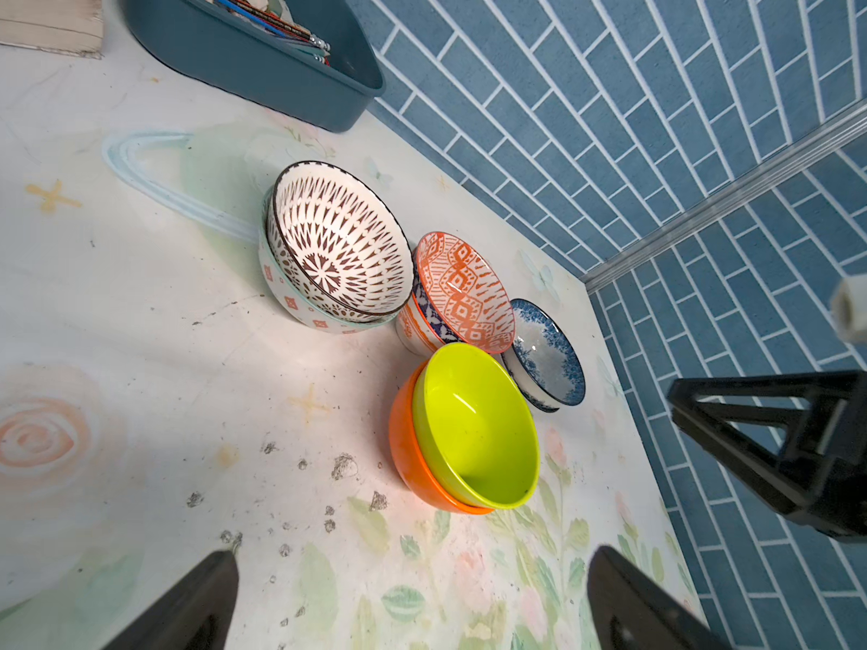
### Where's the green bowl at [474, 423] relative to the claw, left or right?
Right

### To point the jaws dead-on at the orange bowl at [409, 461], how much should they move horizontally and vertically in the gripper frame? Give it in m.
Left by 0.001 metres and down by 0.083 metres

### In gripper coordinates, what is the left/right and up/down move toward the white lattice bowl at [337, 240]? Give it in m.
Left by 0.061 metres and up by 0.026 metres

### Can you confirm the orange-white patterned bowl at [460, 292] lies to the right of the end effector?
Yes

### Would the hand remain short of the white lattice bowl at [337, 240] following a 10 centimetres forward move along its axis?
Yes

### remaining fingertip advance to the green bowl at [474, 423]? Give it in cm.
18.0 centimetres

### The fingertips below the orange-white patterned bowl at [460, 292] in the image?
Yes

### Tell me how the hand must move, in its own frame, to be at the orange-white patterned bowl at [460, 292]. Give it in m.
Right by 0.051 metres, down by 0.034 metres and forward by 0.297 metres

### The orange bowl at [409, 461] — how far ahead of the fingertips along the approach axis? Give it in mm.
121 millimetres

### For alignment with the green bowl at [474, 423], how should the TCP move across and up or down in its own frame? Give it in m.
Right by 0.053 metres and down by 0.100 metres

